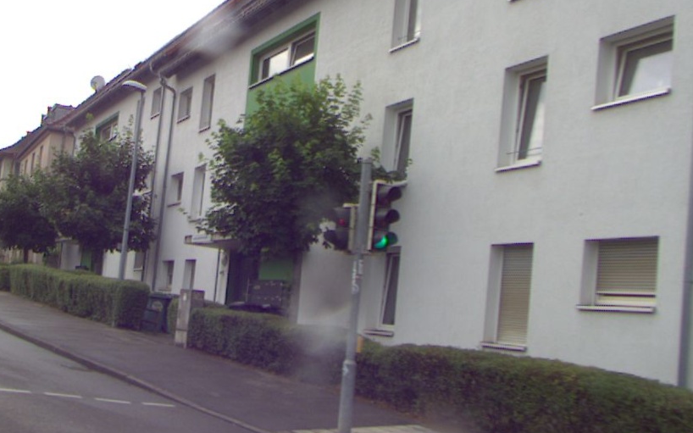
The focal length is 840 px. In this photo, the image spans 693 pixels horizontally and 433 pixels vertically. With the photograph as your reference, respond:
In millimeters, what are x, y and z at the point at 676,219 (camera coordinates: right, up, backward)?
(3977, -67, -11465)

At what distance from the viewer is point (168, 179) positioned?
90.6 ft

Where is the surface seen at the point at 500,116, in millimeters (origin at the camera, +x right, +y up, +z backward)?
(2385, 1540, -14449)

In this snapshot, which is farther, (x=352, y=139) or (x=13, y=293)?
(x=13, y=293)

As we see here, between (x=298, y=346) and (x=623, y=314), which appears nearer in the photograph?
(x=623, y=314)

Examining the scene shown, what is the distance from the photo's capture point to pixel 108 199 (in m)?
26.2

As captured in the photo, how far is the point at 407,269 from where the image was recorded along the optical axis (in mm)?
15839

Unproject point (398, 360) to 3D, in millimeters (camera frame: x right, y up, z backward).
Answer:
(730, -2056, -12738)

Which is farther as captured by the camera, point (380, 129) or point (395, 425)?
point (380, 129)

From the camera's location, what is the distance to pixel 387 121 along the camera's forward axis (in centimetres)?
1725

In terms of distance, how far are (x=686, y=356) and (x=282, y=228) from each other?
7423 mm

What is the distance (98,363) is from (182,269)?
12046 mm

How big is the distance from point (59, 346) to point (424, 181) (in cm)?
734

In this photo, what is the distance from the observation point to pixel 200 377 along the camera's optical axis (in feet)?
44.1

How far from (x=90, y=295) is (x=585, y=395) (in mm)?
14584

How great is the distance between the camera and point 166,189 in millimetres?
27543

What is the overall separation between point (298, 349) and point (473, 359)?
3.63 m

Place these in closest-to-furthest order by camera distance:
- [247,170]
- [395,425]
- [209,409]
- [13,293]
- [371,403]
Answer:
1. [209,409]
2. [395,425]
3. [371,403]
4. [247,170]
5. [13,293]

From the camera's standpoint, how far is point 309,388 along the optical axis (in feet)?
45.5

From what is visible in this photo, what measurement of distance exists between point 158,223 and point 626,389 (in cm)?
2019

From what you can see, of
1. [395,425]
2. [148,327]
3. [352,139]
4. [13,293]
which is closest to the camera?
[395,425]

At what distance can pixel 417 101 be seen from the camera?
16334 mm

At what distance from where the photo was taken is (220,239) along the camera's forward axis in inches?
797
